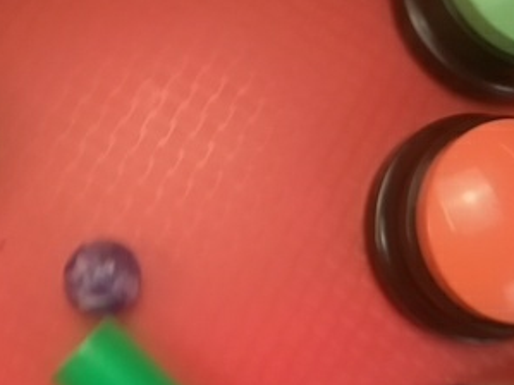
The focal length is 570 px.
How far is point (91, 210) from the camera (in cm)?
20.8
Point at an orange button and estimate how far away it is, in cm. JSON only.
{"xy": [509, 207], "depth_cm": 19.0}
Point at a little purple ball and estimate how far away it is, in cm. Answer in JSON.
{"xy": [102, 268], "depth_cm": 18.6}
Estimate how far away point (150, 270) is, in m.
0.209
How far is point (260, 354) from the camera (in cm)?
21.1
